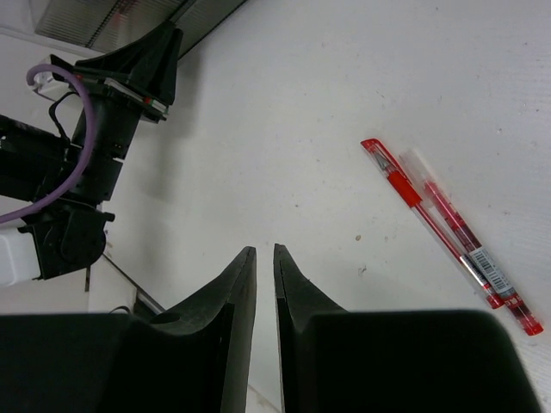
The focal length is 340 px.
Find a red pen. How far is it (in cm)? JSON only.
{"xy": [393, 172], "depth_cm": 25.4}
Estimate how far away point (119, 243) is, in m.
0.598
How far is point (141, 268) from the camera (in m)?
0.543
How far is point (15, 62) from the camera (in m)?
0.531
